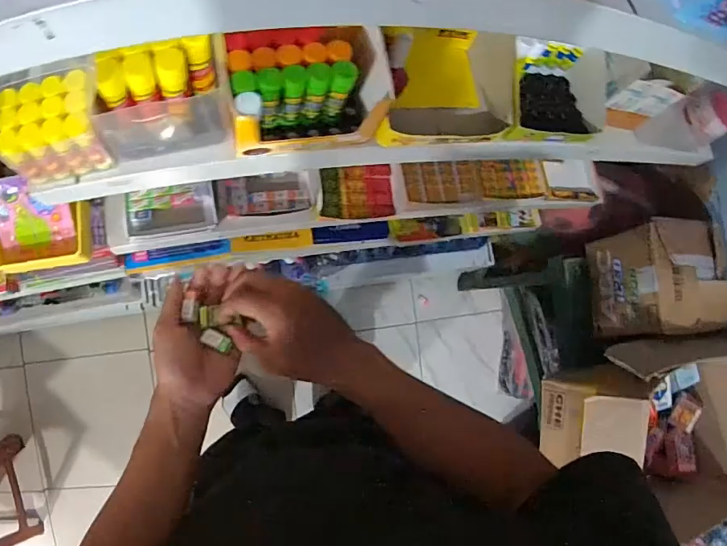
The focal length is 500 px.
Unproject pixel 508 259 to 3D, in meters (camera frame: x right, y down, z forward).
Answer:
(0.433, -0.045, 1.419)

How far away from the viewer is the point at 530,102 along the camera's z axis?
1.722ft

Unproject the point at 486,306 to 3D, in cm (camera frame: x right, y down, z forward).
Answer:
(41.0, 10.1, 159.7)

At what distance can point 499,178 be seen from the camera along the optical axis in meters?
0.826

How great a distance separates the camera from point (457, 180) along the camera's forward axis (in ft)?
2.631

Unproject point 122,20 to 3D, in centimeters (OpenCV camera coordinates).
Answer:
(-10.5, -12.5, 19.4)

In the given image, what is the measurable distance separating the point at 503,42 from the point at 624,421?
63.0 centimetres

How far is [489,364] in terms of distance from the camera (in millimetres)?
1580

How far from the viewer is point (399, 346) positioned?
1481 millimetres

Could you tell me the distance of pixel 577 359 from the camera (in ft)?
3.643

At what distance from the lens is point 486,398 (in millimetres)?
1499

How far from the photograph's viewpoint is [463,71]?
491 mm

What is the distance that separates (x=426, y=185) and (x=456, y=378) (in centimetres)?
87.6

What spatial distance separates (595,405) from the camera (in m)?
0.791
